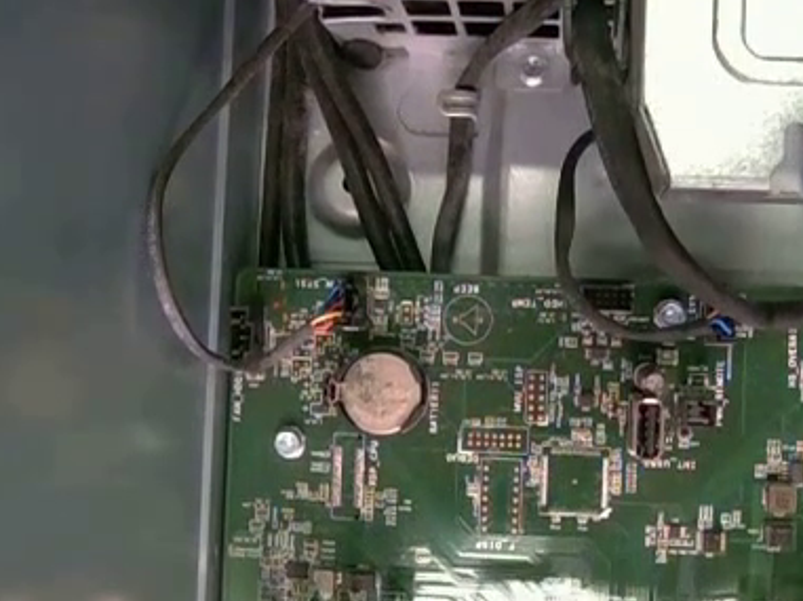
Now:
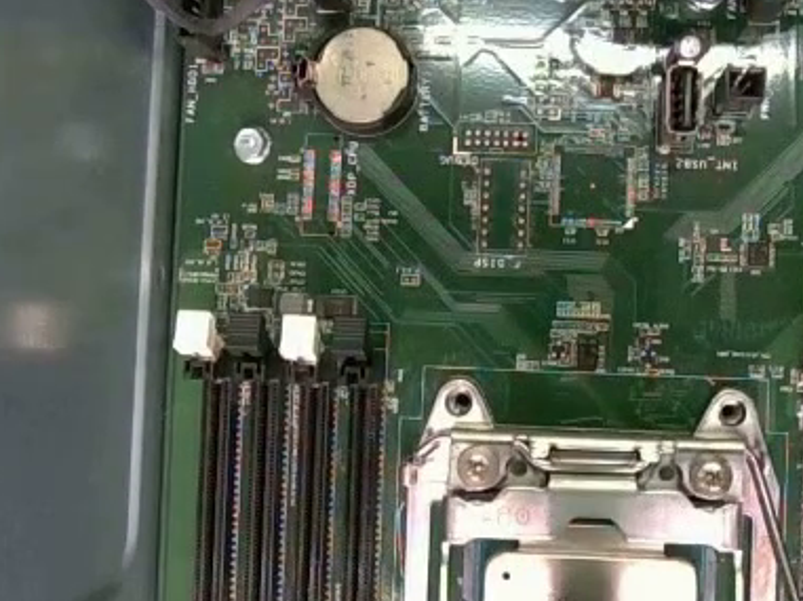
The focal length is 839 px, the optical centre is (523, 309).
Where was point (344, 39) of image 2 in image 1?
[366, 362]
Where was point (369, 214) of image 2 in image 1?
[388, 502]
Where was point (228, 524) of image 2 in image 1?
out of view
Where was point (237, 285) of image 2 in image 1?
[278, 560]
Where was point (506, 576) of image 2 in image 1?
out of view
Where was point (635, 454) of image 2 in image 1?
out of view
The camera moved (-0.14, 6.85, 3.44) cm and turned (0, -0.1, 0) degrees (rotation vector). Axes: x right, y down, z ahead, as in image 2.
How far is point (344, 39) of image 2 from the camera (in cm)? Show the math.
In image 1: (366, 362)
Lens distortion: small
Corrected for the turn = (366, 362) rotated by (0, 0.1, 0) degrees = (368, 362)
Parallax in y = 362 - 39 = 323 px
Pixels from centre = 362 - 309 = 53 px
Depth = (focal length × move down - pixels from centre × move ahead) / parallax = (839 × 6.85 - 53 × 3.44) / 323 = (5747.15 - 182.32) / 323 = 5564.83 / 323 = 17.2 cm
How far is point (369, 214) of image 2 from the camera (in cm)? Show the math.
In image 1: (388, 502)
Lens distortion: small
Corrected for the turn = (388, 502) rotated by (0, 0.1, 0) degrees = (390, 502)
Parallax in y = 502 - 214 = 288 px
Pixels from centre = 502 - 309 = 193 px
Depth = (focal length × move down - pixels from centre × move ahead) / parallax = (839 × 6.85 - 193 × 3.44) / 288 = (5747.15 - 663.92) / 288 = 5083.23 / 288 = 17.7 cm
